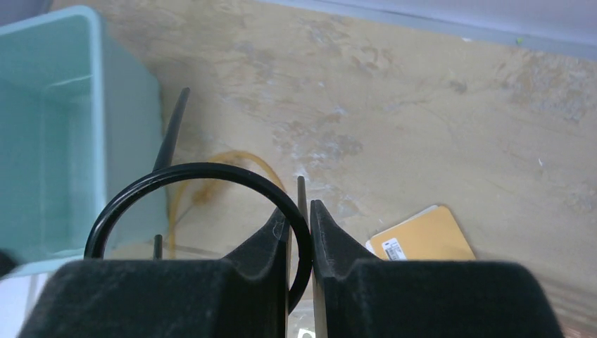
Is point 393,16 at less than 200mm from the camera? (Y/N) N
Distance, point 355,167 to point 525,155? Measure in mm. 209
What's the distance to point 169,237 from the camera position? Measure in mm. 441
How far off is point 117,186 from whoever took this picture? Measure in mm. 322
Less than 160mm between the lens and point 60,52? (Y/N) N
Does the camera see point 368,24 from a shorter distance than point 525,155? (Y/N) N
